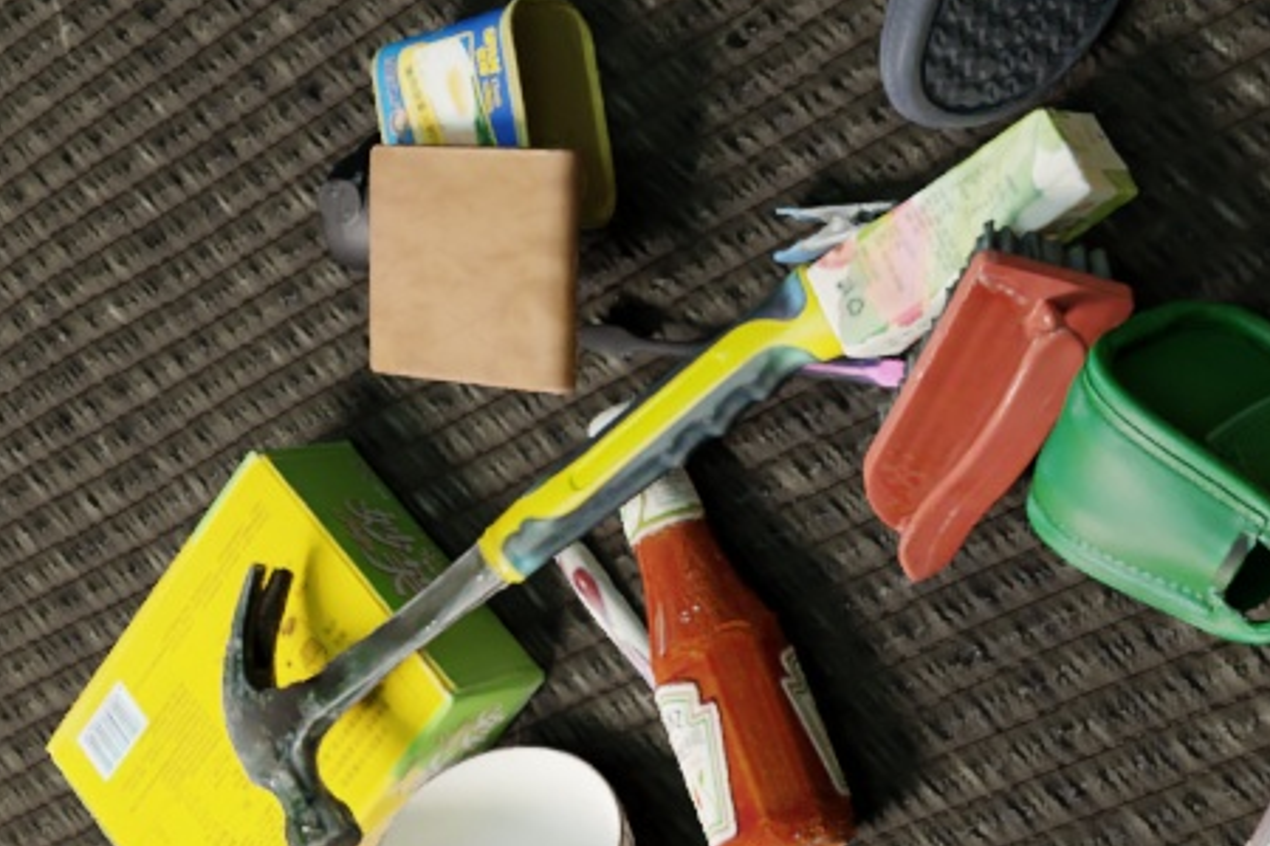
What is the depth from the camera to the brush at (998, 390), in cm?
98.2
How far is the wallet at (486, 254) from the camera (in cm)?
108.5
